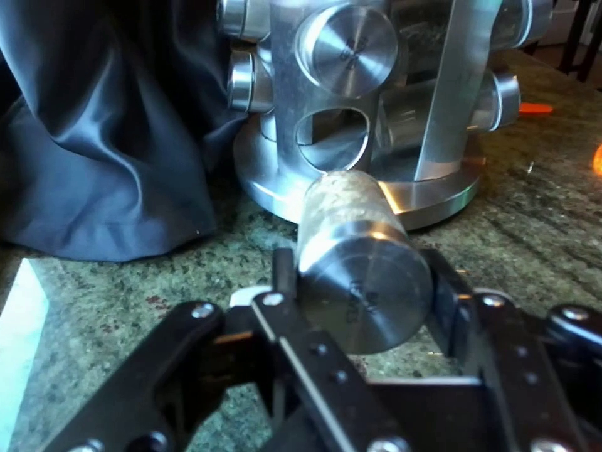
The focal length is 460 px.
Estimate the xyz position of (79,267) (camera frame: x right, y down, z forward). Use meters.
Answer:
(-0.144, 0.027, 0.290)

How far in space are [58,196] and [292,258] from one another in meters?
0.251

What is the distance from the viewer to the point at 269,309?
119 mm

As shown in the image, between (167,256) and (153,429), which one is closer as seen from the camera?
(153,429)

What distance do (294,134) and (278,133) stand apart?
17mm

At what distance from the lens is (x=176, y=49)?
1.297 ft

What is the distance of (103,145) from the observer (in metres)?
0.292

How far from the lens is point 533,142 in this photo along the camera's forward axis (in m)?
0.425

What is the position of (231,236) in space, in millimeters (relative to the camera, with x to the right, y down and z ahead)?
(-49, 7, 319)

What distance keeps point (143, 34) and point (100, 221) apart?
191 millimetres

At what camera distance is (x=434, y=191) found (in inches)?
12.79

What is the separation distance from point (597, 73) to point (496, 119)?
7.944ft

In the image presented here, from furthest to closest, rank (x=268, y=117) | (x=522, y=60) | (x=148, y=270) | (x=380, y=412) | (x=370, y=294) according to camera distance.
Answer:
(x=522, y=60) > (x=268, y=117) > (x=148, y=270) > (x=370, y=294) > (x=380, y=412)

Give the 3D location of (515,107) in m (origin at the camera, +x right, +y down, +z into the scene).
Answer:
(0.140, -0.078, 0.313)

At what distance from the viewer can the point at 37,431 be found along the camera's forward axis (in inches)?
8.17

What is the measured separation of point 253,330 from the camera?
118 mm

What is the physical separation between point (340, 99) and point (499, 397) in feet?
0.715

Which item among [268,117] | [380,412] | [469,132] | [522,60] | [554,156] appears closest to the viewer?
[380,412]

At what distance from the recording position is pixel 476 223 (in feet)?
1.096

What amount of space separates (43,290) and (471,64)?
0.297 meters

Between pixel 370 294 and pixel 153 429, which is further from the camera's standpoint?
pixel 370 294

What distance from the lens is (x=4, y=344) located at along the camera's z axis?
0.244 meters

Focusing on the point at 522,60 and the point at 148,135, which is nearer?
the point at 148,135
